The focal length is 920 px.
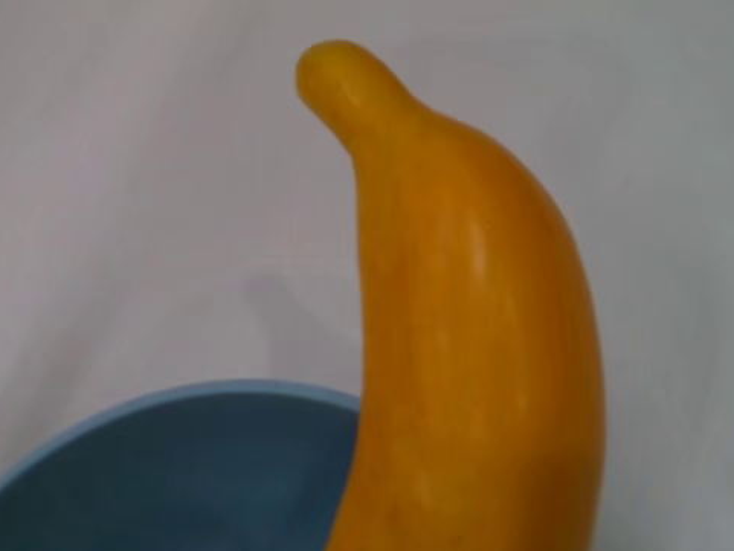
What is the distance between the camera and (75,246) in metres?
0.325

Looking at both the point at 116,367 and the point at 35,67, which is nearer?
the point at 116,367

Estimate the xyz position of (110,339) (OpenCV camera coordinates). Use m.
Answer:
(-0.084, 0.021, 0.304)

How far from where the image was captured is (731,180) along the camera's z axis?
27.5cm

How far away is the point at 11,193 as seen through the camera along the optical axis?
1.130ft

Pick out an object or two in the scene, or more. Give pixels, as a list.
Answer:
- bowl (103, 513)

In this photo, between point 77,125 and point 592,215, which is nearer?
point 592,215

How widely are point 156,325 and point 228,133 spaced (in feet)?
0.250

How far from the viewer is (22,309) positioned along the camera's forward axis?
0.318 metres

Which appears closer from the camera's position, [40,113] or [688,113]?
[688,113]

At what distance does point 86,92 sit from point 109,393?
0.129m

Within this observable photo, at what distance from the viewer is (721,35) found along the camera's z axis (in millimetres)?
299

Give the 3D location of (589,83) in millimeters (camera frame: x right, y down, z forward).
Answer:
(73, -63, 303)

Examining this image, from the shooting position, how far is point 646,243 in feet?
0.892

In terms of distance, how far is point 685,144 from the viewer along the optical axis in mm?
284

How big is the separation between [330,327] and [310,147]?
0.233 feet

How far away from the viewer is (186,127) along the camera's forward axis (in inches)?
13.30

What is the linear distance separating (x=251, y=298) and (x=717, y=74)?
0.539ft
